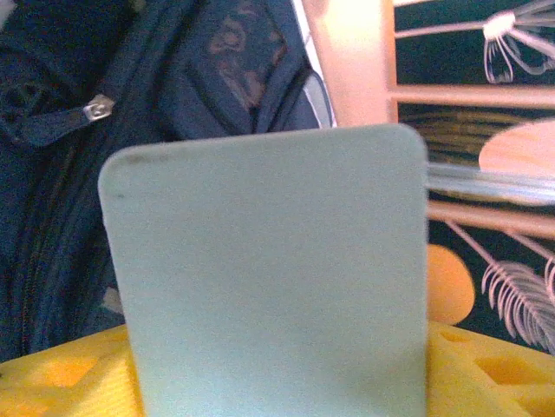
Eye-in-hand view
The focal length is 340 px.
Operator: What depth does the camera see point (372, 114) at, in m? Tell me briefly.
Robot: The depth of point (372, 114) is 0.700 m.
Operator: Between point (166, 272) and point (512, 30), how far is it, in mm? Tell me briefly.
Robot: Point (512, 30) and point (166, 272) are 580 mm apart.
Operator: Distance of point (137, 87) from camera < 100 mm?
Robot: no
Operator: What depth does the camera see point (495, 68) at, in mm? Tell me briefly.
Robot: Measured from the camera, point (495, 68) is 518 mm away.
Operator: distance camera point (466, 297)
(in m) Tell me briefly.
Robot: Point (466, 297) is at a depth of 0.713 m.
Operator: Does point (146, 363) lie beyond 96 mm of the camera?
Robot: no
